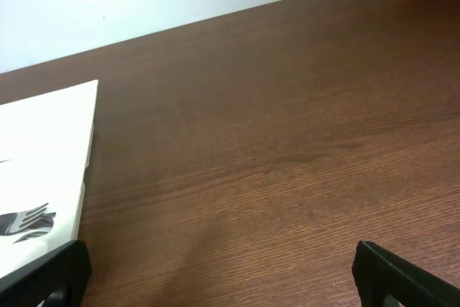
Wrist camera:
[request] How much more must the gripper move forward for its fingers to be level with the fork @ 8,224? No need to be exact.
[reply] 15 cm
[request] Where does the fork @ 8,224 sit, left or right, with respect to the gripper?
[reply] left
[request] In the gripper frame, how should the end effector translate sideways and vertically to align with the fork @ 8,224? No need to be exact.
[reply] 22 cm left; 11 cm down
